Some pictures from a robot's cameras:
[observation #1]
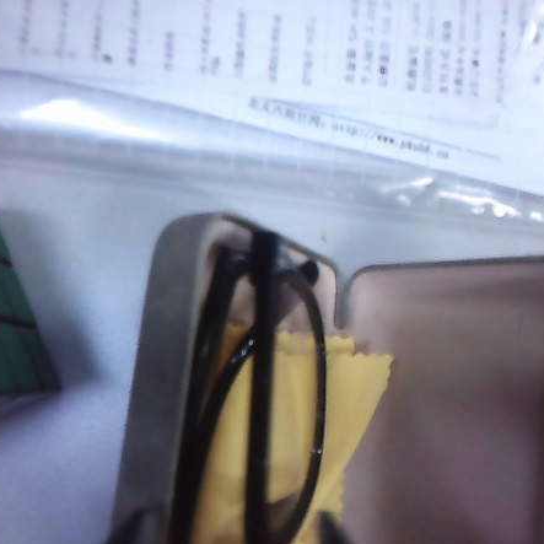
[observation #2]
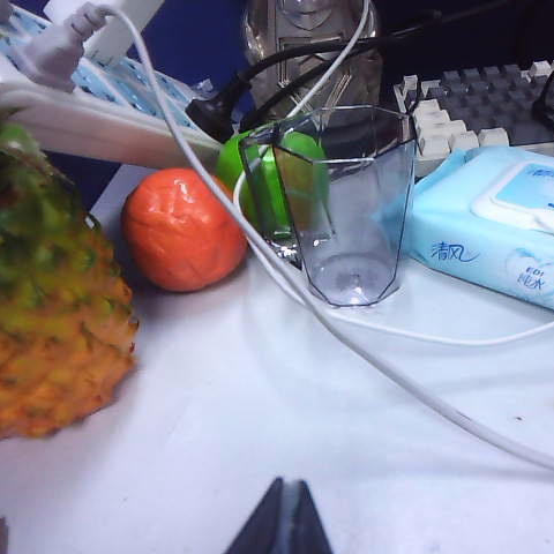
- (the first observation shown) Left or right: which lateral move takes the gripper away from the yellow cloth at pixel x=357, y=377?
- Left
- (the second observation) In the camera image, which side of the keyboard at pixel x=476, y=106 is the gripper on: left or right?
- Left
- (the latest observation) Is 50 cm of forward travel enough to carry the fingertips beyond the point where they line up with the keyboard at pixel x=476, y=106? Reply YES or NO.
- YES
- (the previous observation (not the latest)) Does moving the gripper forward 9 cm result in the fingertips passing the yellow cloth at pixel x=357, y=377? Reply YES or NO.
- YES
